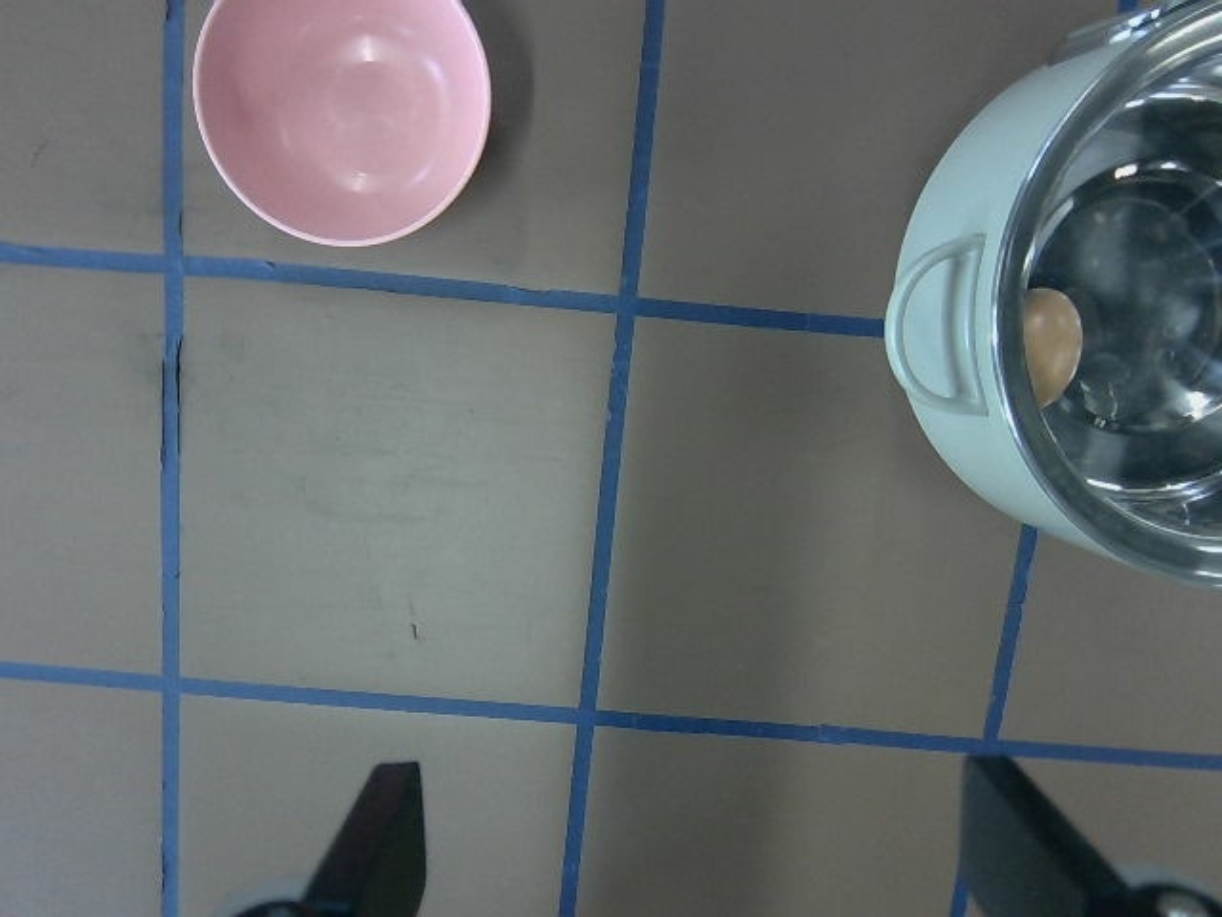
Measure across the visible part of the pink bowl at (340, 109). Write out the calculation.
Physical size ≈ 13.0 cm
Edge pixels: (199, 123), (487, 123)
Apparent size = 487 - 199 = 288 px
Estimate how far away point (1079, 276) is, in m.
0.438
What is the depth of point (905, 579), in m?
0.505
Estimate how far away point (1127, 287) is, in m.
0.439
